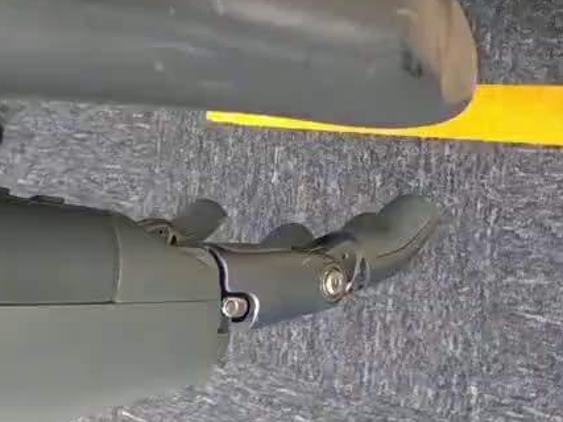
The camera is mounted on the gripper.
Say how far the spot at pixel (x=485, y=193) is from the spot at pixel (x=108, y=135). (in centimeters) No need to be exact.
Roughly 56 cm.
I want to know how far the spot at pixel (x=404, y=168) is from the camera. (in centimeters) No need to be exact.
Roughly 65 cm.
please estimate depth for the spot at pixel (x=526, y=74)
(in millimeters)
Roughly 585 mm.
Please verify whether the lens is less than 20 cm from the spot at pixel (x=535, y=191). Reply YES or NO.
NO.
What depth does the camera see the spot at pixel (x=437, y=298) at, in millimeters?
Roughly 634 mm.
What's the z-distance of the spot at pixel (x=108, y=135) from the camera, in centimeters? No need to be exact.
Roughly 87 cm.
